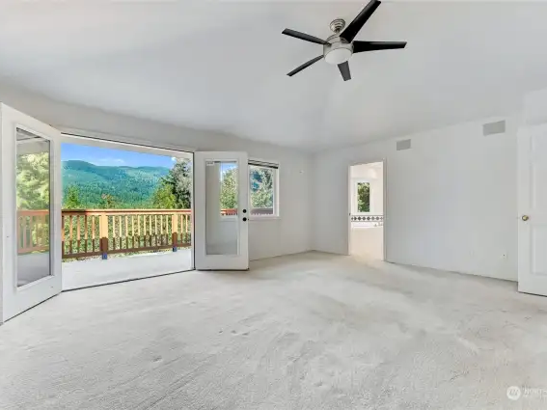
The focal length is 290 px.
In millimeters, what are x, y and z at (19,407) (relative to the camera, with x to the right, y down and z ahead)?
(-1334, 1064, 1483)

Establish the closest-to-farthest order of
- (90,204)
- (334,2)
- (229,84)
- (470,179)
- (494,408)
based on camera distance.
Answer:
(494,408) < (334,2) < (229,84) < (470,179) < (90,204)

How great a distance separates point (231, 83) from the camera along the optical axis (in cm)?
369

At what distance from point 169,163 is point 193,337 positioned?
6895 mm

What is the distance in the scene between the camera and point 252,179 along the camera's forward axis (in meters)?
6.10

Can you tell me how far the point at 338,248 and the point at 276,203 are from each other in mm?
1732

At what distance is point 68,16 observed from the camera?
2.24 meters

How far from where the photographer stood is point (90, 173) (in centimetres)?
781

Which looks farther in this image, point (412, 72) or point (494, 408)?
point (412, 72)

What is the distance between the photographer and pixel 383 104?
4320mm

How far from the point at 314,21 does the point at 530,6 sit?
1848 millimetres

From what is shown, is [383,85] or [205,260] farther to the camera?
[205,260]

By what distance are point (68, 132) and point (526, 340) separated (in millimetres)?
5215

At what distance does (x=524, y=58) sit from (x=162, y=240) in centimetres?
704

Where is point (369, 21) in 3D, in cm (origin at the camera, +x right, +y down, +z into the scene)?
(93, -178, 280)

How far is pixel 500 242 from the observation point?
425cm

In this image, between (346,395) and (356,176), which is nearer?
(346,395)

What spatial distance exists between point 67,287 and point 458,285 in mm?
5215

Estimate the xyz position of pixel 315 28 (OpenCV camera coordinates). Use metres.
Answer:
(0.43, -1.81, 2.94)

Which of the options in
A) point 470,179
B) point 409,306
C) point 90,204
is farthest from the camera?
point 90,204

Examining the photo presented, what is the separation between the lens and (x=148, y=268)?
5.01m

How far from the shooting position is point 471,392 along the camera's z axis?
5.36 ft

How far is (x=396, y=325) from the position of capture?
100.0 inches
